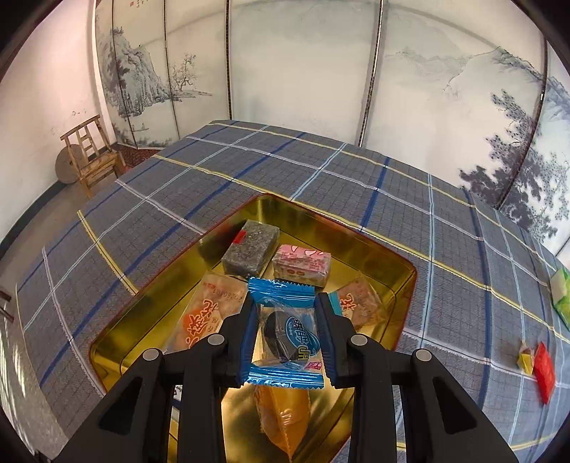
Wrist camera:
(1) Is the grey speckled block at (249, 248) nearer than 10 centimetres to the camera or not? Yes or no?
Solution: No.
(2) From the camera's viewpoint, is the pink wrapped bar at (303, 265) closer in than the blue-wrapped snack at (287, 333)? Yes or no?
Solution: No.
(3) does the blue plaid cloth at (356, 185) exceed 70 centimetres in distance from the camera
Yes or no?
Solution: No.
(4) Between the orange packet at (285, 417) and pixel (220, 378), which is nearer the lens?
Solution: Pixel (220, 378).
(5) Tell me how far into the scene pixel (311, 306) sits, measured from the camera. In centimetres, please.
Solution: 11.3 centimetres.
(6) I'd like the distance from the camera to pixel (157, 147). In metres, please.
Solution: 1.177 metres.
